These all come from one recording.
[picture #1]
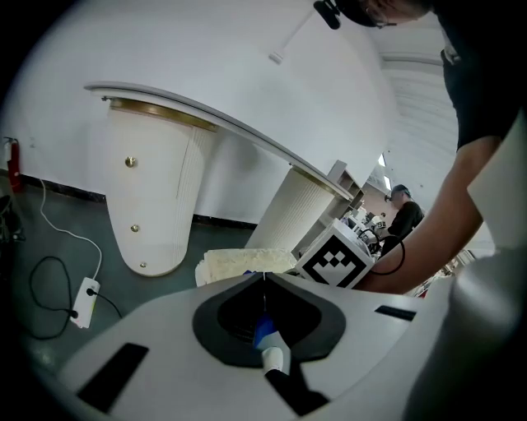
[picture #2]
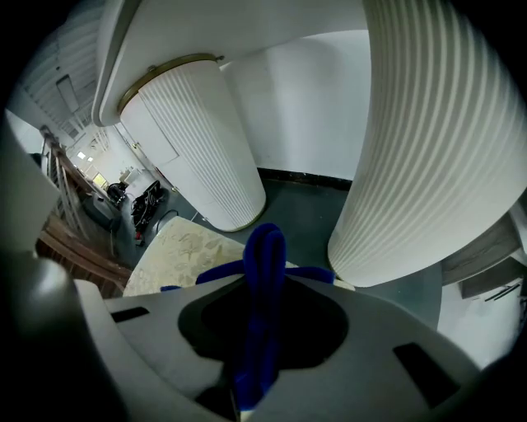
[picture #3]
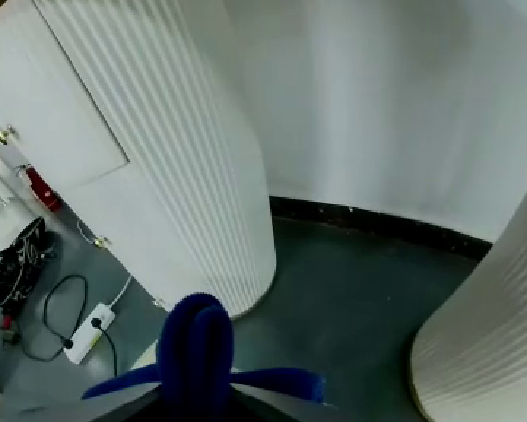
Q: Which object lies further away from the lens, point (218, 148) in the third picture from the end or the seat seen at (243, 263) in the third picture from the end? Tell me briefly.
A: Point (218, 148) in the third picture from the end lies farther out.
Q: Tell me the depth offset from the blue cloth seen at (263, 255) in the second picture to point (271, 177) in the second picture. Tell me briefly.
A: 79.1 centimeters behind.
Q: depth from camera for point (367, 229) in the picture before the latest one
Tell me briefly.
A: Estimated at 20.4 centimeters.
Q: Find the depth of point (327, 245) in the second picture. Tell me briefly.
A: Maybe 48.6 centimeters.
